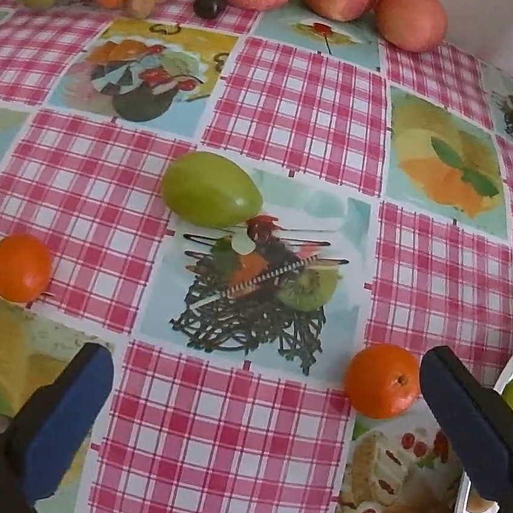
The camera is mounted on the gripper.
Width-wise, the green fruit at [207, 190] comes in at 5.1 centimeters.
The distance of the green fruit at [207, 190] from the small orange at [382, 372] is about 12.3 centimeters.
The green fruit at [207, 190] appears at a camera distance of 18.2 centimeters.
